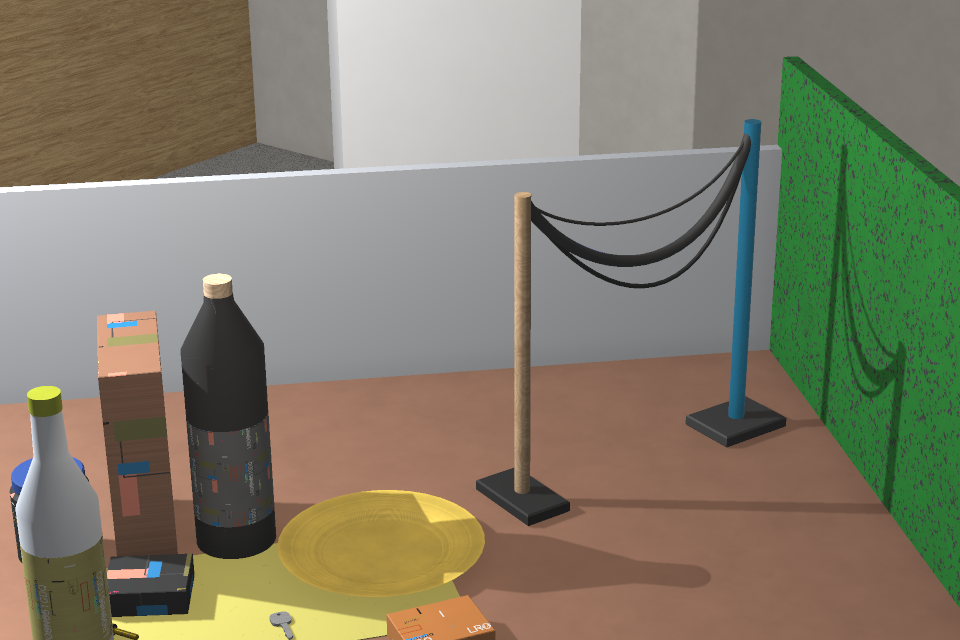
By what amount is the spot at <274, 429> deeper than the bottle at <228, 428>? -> Subtracting the depth of the bottle at <228, 428> from that of the spot at <274, 429> gives 0.35 metres.
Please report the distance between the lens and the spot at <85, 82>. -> Looking through the camera, the spot at <85, 82> is about 5.17 metres away.
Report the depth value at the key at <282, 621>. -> The image puts the key at <282, 621> at a depth of 1.76 metres.
